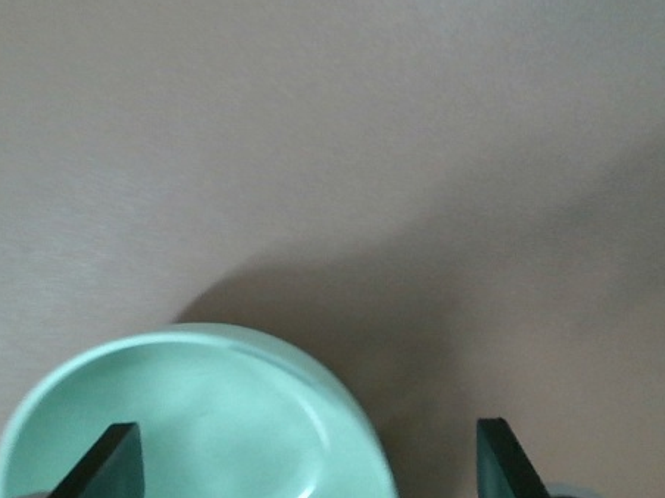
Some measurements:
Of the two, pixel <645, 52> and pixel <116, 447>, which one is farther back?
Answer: Pixel <645, 52>.
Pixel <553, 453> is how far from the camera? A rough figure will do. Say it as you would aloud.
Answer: Two hundred twenty-nine millimetres.
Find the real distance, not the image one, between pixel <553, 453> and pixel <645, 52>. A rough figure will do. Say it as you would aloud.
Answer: One hundred fifty-eight millimetres.
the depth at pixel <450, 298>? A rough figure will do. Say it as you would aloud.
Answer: Two hundred twenty-one millimetres.
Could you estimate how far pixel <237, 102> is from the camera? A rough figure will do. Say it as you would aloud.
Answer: Two hundred fifteen millimetres.
